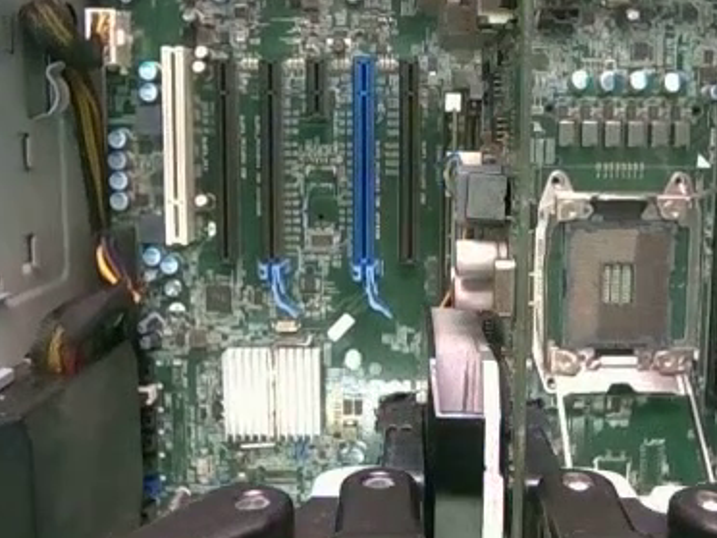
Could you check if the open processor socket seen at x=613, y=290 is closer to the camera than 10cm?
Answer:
No.
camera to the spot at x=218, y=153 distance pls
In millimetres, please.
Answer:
341
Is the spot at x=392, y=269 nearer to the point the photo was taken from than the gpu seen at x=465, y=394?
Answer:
No.
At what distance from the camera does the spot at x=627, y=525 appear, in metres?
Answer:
0.098
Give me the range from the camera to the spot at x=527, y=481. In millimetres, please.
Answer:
117
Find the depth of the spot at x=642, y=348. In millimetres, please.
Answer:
345
